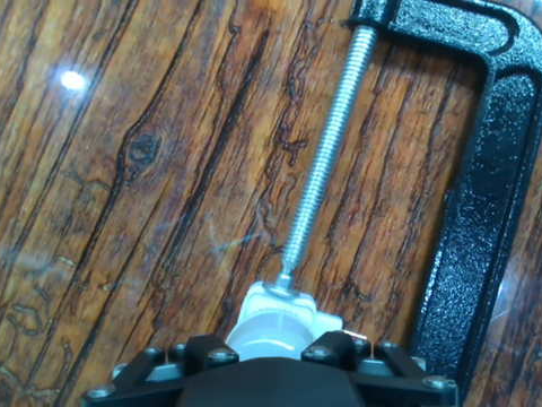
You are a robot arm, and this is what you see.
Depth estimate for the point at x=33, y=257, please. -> about 35.3 cm
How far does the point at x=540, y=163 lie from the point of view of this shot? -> about 32.7 cm
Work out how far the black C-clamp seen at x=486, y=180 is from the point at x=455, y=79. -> about 7.0 cm
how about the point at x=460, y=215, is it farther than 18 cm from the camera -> yep
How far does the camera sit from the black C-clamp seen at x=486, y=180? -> about 31.6 cm
